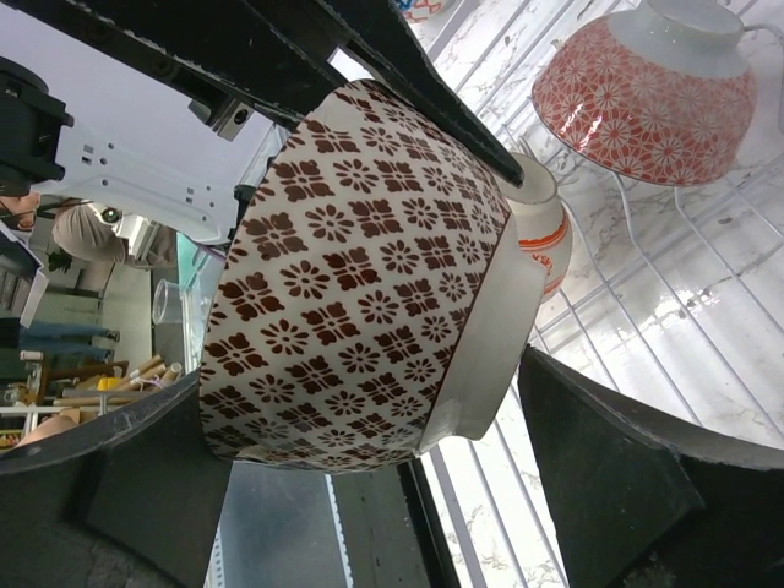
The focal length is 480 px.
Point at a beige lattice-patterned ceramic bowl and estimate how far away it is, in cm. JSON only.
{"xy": [380, 293], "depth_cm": 9.6}
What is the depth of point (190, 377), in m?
0.12
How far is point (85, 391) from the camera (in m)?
3.65
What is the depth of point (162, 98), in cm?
76.4
